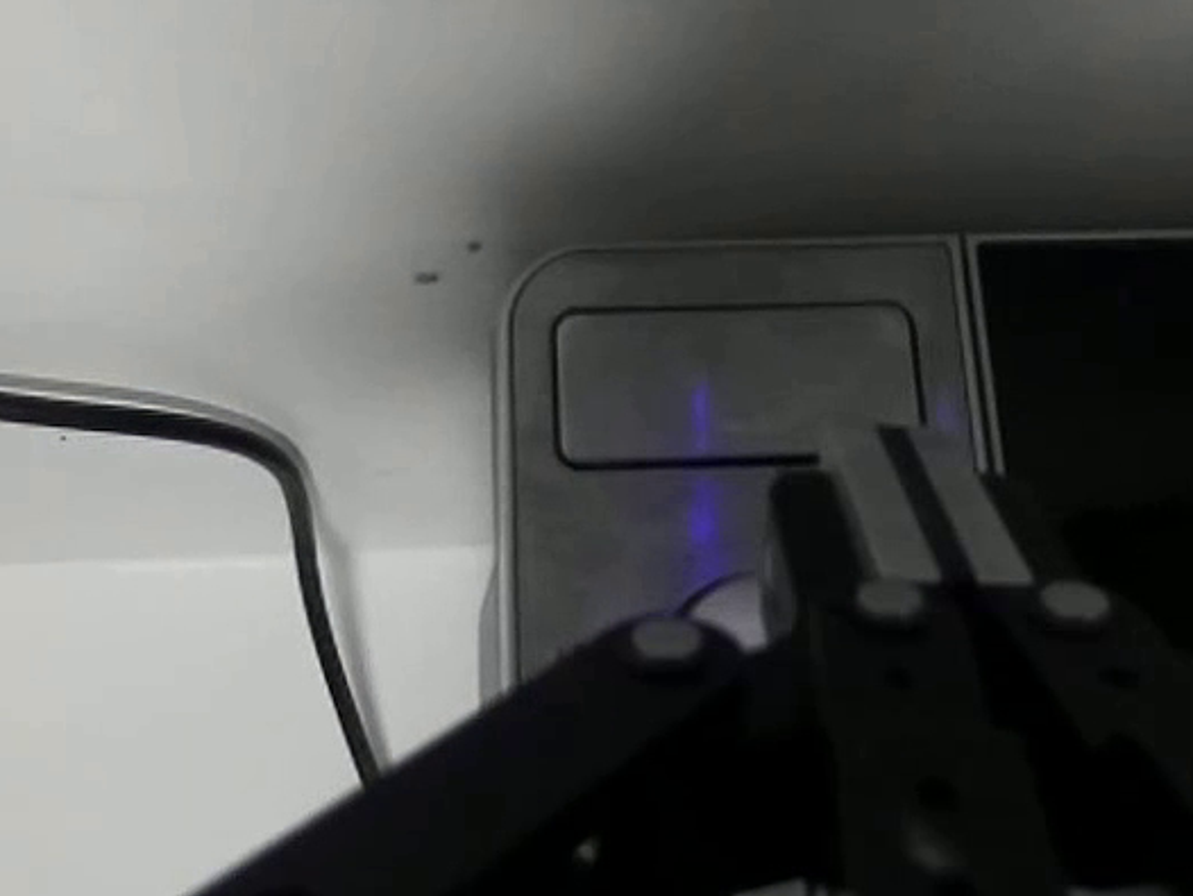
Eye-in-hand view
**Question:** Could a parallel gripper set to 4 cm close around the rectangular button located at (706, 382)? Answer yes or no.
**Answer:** Yes

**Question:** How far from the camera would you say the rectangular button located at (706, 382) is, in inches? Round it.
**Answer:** 10

